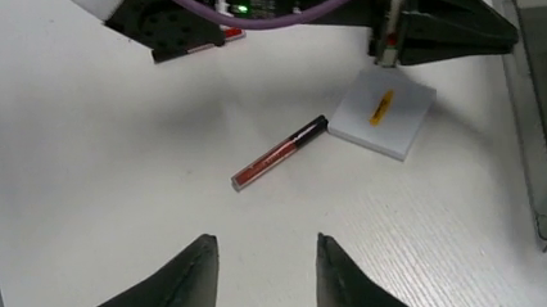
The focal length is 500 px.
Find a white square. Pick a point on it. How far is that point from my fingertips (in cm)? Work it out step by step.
Where the fingertips would meet: pixel (266, 247), depth ≈ 14.9 cm
White square: pixel (383, 109), depth ≈ 45.8 cm
Forward = object depth − fingertip depth = 45.8 − 14.9 = 30.9 cm
Right of the fingertips ≈ 9.3 cm
Down from the fingertips ≈ -9.1 cm
Straight-line distance = √(forward² + right² + down²) = √(30.9² + 9.3² + (-9.1)²) = 33.5 cm
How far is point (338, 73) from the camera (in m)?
0.499
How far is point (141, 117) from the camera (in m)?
0.519
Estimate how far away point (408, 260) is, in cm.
40.4
